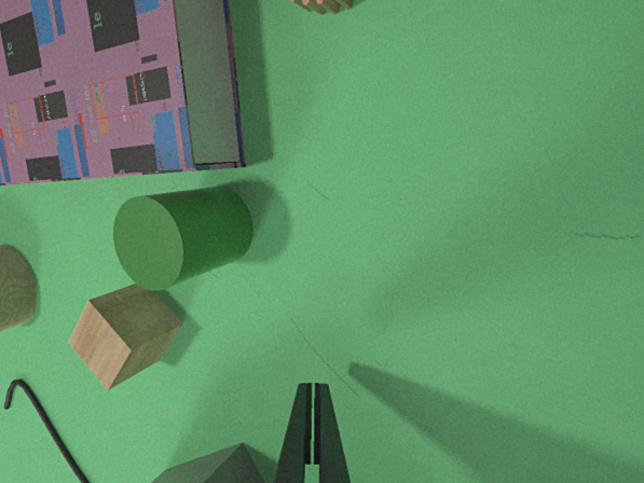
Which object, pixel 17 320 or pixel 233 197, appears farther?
pixel 17 320

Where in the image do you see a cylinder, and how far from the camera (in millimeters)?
(180,234), 132 millimeters

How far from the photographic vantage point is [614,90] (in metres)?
0.109

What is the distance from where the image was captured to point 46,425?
0.260m

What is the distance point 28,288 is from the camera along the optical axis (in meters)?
0.239

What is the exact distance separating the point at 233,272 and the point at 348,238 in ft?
0.180

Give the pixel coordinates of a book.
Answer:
[100,81]

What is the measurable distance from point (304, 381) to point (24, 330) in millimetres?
196

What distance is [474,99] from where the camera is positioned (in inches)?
4.86

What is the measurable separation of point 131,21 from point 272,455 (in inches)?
7.02

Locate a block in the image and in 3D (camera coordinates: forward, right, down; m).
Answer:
(123,333), at (0.172, -0.082, 0.038)

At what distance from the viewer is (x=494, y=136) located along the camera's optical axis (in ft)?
0.403

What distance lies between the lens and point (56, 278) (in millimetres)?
231

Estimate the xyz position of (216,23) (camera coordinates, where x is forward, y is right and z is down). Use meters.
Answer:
(0.148, -0.037, -0.077)

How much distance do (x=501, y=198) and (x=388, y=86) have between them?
4.9 cm

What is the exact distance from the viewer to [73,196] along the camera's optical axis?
0.691ft

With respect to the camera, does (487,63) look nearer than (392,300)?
Yes

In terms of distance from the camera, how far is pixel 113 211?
0.656 feet

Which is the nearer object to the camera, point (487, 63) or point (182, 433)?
point (487, 63)

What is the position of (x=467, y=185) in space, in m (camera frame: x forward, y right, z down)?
(0.129, 0.044, -0.017)
